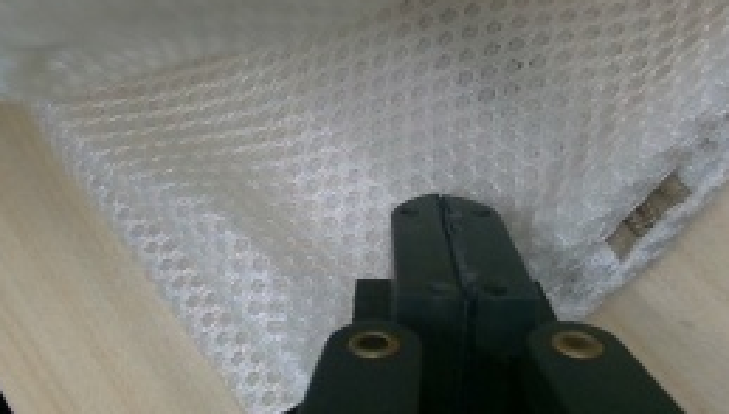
From the viewpoint of this photo, the surface at (220,105) is 131 mm away.
The distance of the surface at (170,243) from the surface at (434,201) is about 60 mm.
The camera is separated from the surface at (209,192) by 128 mm.
